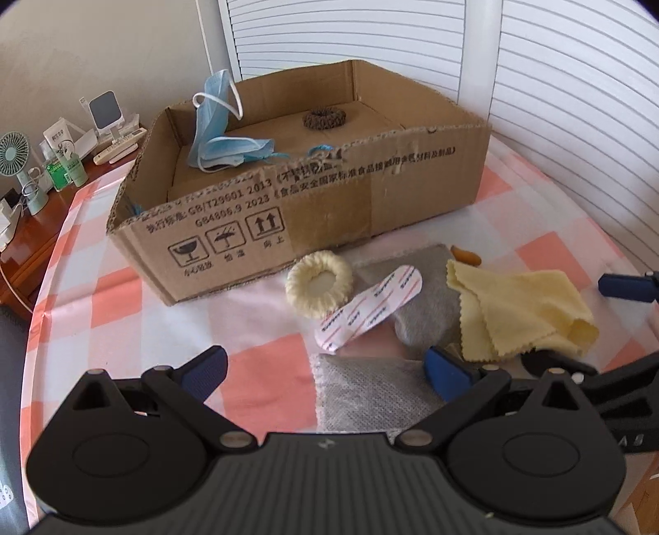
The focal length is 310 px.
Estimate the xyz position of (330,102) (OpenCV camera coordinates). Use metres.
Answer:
(0.006, -0.228, 0.356)

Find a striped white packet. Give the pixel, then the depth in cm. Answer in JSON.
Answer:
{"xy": [371, 313], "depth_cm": 16.4}

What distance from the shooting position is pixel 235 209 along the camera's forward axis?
6.17 inches

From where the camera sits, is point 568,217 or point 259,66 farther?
point 259,66

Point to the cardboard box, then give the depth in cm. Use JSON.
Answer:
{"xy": [313, 198], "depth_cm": 16.9}

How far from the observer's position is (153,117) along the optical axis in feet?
2.40

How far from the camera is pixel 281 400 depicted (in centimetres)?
15.4

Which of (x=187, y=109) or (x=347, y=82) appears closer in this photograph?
(x=187, y=109)

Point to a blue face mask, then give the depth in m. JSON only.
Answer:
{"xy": [218, 132], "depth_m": 0.275}

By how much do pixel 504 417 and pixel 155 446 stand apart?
0.267 ft

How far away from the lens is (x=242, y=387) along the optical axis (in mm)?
161

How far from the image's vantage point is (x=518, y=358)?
0.15 m

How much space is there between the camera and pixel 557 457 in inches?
1.67

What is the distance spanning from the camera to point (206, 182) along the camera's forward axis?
262 mm

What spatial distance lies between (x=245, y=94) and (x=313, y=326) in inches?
11.69

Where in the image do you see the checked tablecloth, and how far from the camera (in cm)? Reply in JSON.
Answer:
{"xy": [247, 362], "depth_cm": 17.0}

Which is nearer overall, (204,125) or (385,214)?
(385,214)

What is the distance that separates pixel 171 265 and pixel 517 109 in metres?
0.42

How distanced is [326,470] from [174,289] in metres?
0.17

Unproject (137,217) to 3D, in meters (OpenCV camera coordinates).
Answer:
(-0.100, -0.031, 0.139)

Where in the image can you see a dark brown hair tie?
(325, 119)

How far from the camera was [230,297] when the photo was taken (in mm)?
200

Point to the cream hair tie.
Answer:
(319, 284)
